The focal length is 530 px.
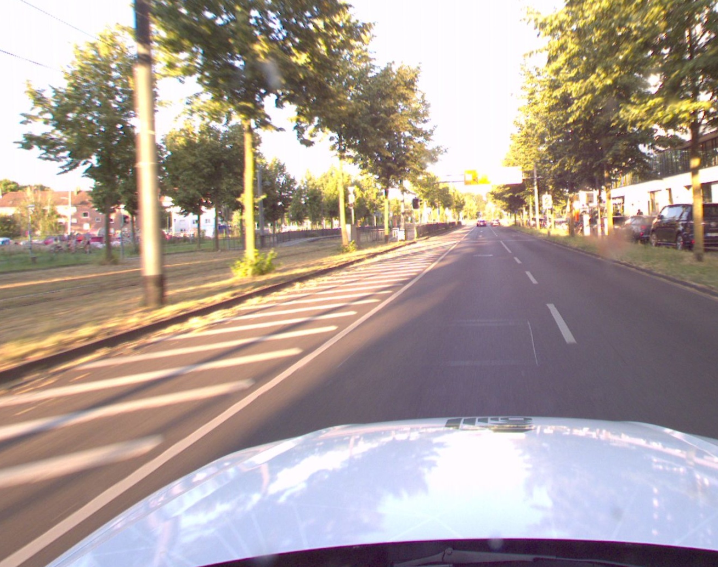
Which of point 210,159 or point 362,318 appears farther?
point 210,159

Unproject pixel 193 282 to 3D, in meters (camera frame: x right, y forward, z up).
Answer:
(-4.17, 15.61, 0.11)

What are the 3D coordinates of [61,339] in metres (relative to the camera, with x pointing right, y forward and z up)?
(-3.45, 7.57, -0.60)

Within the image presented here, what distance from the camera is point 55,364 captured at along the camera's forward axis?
6966 mm

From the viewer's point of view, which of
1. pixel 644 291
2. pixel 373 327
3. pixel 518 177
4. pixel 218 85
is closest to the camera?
pixel 373 327

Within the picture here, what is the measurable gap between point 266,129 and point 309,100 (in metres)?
3.06

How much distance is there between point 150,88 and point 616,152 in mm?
16886

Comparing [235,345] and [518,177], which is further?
[518,177]

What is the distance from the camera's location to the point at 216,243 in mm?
37251

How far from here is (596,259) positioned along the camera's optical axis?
17.2 m

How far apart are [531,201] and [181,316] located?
2246 inches

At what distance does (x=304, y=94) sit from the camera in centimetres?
1568

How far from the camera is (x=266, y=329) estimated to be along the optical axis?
8.31 meters

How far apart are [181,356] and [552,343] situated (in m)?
4.33

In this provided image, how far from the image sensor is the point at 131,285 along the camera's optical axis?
15.7m

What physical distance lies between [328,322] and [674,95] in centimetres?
957

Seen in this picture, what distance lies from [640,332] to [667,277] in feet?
19.7

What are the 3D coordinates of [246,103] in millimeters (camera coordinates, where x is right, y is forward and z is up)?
(-2449, 12569, 4053)

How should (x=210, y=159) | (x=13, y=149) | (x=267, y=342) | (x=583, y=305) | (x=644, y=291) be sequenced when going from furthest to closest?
1. (x=210, y=159)
2. (x=13, y=149)
3. (x=644, y=291)
4. (x=583, y=305)
5. (x=267, y=342)

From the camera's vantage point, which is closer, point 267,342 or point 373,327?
point 267,342

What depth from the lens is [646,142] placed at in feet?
63.8

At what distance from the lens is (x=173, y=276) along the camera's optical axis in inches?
718

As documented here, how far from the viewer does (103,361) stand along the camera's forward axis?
707 cm
